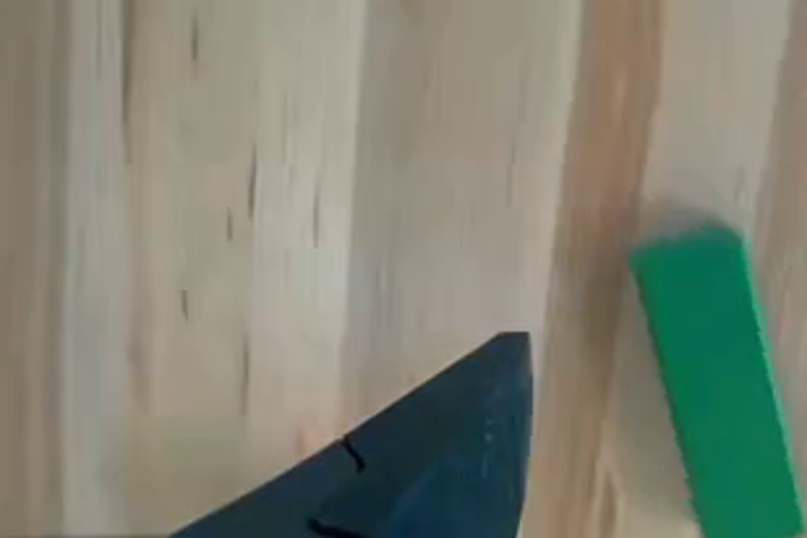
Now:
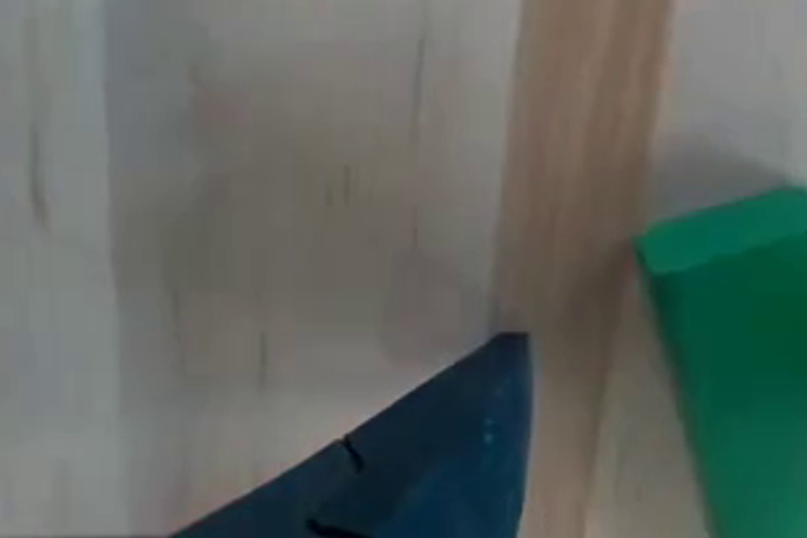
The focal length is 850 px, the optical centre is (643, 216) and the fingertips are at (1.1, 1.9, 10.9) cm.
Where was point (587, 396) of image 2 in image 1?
[600, 357]
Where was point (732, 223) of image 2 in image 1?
[688, 247]
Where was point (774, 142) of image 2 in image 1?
[712, 201]
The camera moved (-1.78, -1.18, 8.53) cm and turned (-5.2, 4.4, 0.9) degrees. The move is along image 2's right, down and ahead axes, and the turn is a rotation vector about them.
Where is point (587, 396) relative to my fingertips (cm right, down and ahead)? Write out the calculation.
In image 1: (600, 357)
Lens distortion: small
Without the rotation = (600, 357) rotated by (5.2, -4.4, -0.9) degrees = (537, 281)
Shift in y = 281 - 396 = -115 px
Pixels from centre = 281 - 216 = 65 px
Depth = (focal length * move down - pixels from centre * move ahead) / shift = (850 * (-1.18) - 65 * 8.53) / (-115) = (-1003 - 554.45) / (-115) = -1557.45 / (-115) = 13.5 cm
Right of the camera = (x - centre x) * depth / focal length = (587 - 643) * 13.5 / 850 = -0.9 cm
Down from the camera = (y - centre y) * depth / focal length = (396 - 216) * 13.5 / 850 = 2.9 cm
From the fingertips = (right, down, depth) - fingertips = (-0.9, 2.9, 13.5) - (1.1, 1.9, 10.9) = (-2.0, 1.0, 2.6) cm
If I closed now, would that point be between the fingertips? no
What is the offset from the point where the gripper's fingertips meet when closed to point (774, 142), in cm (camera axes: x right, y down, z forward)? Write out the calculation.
In image 1: (712, 201)
Lens distortion: small
Without the rotation = (712, 201) rotated by (5.2, -4.4, -0.9) degrees = (646, 123)
Shift in x = 646 - 774 = -128 px
Pixels from centre = 646 - 643 = 3 px
Depth = (focal length * move right - pixels from centre * move ahead) / shift = (850 * (-1.78) - 3 * 8.53) / (-128) = (-1513 - 25.59) / (-128) = -1538.59 / (-128) = 12.0 cm
Right of the camera = (x - centre x) * depth / focal length = (774 - 643) * 12.0 / 850 = 1.8 cm
Down from the camera = (y - centre y) * depth / focal length = (142 - 216) * 12.0 / 850 = -1.0 cm
From the fingertips = (right, down, depth) - fingertips = (1.8, -1.0, 12.0) - (1.1, 1.9, 10.9) = (0.7, -2.9, 1.1) cm
If I closed now, would that point be between the fingertips? no
